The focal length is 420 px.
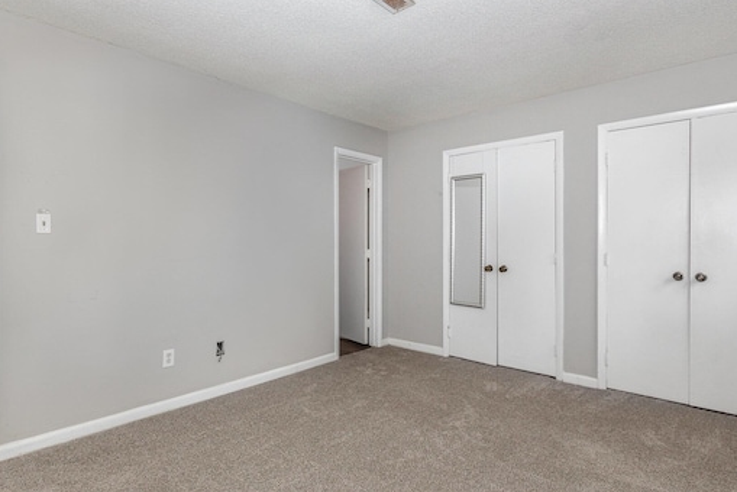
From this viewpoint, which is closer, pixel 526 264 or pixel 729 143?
pixel 729 143

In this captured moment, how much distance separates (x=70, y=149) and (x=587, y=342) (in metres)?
4.13

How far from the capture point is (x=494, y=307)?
4.24 m

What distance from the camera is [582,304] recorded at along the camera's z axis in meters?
3.70

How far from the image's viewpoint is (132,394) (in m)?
2.85

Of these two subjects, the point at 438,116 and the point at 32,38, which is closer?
the point at 32,38

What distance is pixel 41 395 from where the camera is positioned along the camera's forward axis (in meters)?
2.46

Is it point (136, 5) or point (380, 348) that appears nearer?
point (136, 5)

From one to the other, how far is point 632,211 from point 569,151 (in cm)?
72

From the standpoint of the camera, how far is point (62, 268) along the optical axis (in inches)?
100

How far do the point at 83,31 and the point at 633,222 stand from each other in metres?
4.16

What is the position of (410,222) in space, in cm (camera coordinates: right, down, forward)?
(48, -28, 485)

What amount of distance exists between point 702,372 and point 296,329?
10.6ft

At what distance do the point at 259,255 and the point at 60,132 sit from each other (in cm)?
167

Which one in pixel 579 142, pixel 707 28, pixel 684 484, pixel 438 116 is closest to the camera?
pixel 684 484

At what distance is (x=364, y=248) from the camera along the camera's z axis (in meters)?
5.00

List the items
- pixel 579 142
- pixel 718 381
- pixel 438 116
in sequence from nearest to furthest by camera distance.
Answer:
pixel 718 381 < pixel 579 142 < pixel 438 116

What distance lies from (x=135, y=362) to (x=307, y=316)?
1603mm

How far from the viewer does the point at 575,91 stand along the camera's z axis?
370 cm

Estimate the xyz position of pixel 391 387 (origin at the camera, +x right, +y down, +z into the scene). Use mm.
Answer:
(191, 1190, 3583)

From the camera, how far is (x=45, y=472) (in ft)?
7.17

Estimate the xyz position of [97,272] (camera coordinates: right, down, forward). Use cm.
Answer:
(-176, 17, 269)

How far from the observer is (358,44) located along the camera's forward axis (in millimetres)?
2765
